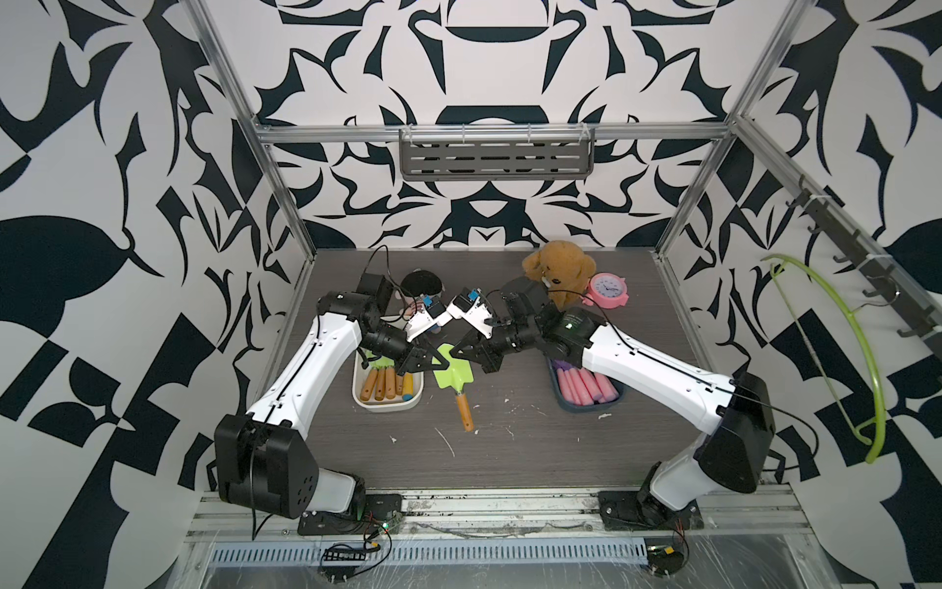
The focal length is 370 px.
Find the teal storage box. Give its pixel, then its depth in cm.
(599, 406), 87.3 cm
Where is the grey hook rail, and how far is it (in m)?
(922, 320), 0.514 m
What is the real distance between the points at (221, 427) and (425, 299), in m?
0.348
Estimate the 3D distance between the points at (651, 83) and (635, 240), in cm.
51.0
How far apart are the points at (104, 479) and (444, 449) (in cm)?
57.6
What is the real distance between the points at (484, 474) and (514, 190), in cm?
76.4
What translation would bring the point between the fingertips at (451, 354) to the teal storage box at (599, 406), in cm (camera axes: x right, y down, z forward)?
33.9, 15.1, 15.5
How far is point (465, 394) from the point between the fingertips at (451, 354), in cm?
9.6
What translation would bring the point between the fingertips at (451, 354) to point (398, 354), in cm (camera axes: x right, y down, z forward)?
-9.2, -0.9, -5.3
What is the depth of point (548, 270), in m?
0.974
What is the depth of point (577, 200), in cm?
114.4
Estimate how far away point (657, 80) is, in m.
0.867
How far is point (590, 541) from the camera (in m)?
0.729
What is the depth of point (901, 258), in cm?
59.1
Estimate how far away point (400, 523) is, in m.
0.735
